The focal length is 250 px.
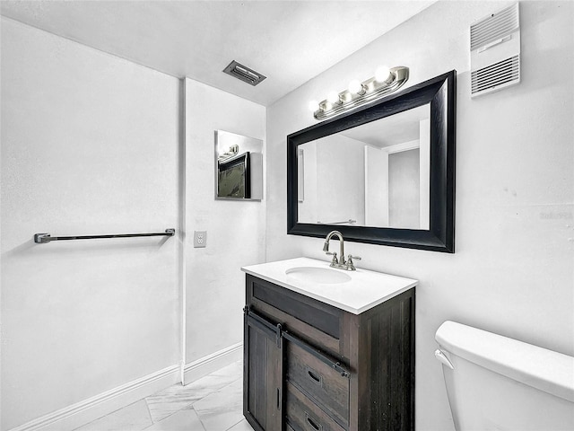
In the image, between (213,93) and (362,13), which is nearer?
(362,13)

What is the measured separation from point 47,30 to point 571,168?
237 centimetres

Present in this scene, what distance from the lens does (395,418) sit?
3.57ft

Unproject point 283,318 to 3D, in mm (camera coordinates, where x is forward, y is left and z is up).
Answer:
(1204, 15, -491)

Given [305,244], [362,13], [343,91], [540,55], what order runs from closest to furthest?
[540,55] < [362,13] < [343,91] < [305,244]

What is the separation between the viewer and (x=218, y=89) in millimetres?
1931

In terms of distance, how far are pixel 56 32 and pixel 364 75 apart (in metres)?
1.67

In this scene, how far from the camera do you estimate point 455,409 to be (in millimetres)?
893

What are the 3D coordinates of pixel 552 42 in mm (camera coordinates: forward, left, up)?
(849, -894, 582)

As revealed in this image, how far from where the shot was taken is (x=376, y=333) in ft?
3.17

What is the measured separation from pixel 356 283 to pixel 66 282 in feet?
5.10

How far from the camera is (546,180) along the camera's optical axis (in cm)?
86

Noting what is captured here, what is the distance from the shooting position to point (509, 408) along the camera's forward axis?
0.75 metres

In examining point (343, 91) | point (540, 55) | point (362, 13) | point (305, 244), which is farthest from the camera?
point (305, 244)

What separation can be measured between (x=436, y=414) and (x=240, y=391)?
1.19m

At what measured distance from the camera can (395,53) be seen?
128 cm

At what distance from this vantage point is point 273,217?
84.6 inches

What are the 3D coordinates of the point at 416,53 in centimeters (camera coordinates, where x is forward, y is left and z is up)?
(120, -62, 77)

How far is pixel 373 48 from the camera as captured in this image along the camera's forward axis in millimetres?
1381

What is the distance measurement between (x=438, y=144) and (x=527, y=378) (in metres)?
0.87

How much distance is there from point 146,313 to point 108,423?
1.93 feet

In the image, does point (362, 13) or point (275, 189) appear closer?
point (362, 13)

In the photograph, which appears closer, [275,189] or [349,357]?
[349,357]
